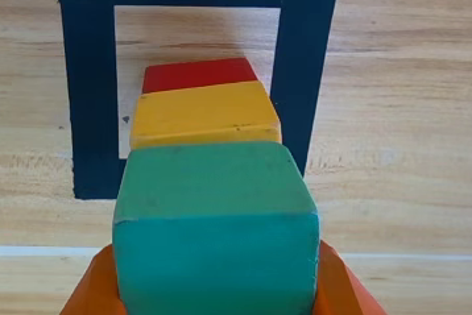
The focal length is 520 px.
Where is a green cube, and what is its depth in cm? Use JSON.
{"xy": [216, 226], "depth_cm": 10.5}
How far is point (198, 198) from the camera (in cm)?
11.0
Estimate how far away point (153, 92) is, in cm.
16.9
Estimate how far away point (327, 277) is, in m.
0.12
